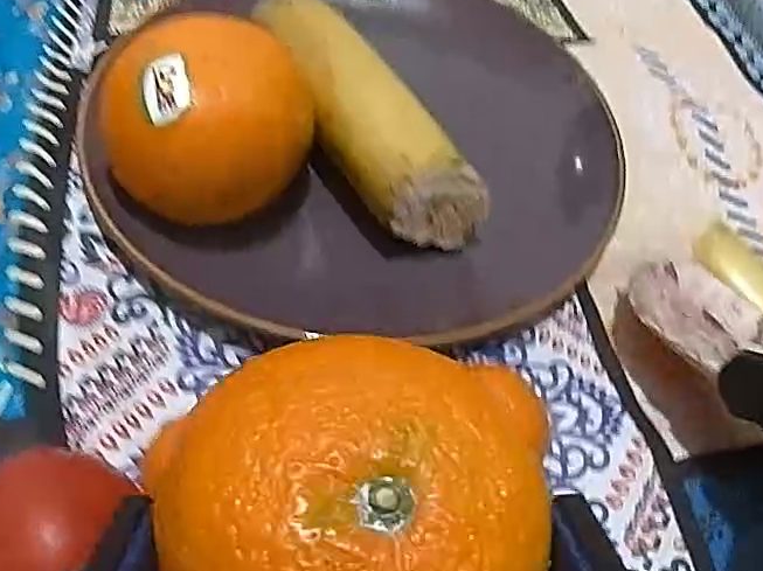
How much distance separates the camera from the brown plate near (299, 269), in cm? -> Roughly 22.0 centimeters.
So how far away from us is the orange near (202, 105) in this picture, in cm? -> Roughly 18.7 centimeters.
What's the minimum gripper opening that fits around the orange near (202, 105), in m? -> Roughly 0.062 meters.
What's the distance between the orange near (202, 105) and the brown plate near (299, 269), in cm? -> Roughly 5.9 centimeters.
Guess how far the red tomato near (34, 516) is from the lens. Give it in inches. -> Roughly 5.2 inches.
